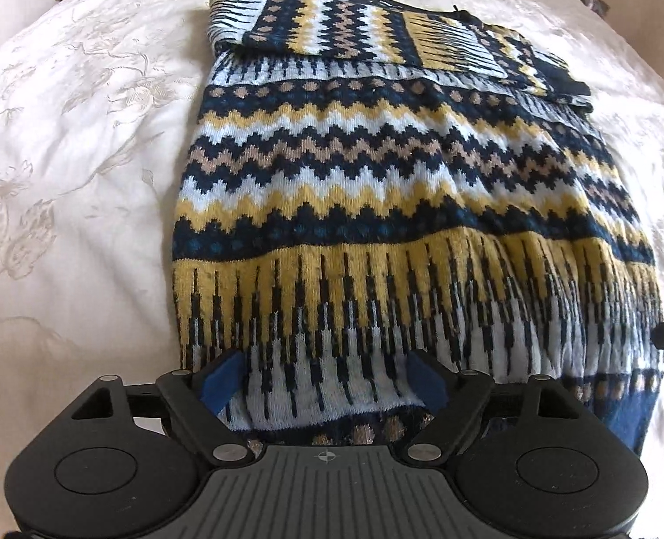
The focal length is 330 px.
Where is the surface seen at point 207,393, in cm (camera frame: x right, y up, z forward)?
(-3.9, -3.9, 9.3)

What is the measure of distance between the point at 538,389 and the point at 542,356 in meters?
0.08

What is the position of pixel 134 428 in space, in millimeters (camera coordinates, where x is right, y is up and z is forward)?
(-46, -37, 60)

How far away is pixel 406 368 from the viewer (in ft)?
0.43

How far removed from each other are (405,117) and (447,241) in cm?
9.9

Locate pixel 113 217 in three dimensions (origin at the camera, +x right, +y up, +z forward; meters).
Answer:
(-0.125, 0.031, 0.158)

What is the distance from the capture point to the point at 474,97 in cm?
22.6

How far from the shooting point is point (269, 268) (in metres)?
0.15

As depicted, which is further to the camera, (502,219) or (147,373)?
(502,219)

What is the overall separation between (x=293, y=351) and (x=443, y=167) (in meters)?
0.14

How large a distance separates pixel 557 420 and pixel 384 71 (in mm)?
257

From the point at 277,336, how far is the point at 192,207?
0.08 metres

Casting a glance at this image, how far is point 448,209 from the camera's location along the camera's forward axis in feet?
0.56

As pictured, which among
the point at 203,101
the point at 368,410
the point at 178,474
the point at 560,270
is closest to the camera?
the point at 178,474

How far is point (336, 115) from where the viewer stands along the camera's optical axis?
200 mm

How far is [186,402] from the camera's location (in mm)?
76

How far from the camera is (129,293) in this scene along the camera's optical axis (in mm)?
143

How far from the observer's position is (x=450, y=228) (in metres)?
0.17

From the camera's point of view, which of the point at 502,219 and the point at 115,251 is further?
the point at 502,219

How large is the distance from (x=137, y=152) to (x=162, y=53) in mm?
128

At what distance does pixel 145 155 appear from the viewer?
0.577 feet

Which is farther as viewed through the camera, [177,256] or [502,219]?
[502,219]

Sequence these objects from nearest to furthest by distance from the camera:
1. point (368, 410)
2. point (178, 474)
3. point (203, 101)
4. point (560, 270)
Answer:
point (178, 474) → point (368, 410) → point (560, 270) → point (203, 101)
